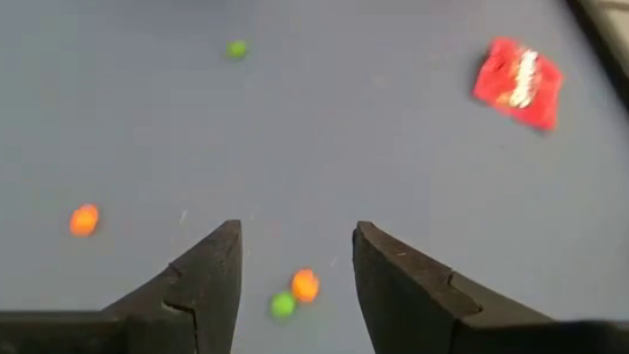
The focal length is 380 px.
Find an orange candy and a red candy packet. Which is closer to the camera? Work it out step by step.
Orange candy: at (305, 283), depth ≈ 22.4 cm
Red candy packet: at (520, 79), depth ≈ 33.2 cm
Compare the depths: 22.4 < 33.2
Answer: orange candy
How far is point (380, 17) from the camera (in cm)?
34.8
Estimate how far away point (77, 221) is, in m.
0.213
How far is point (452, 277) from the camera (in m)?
0.071
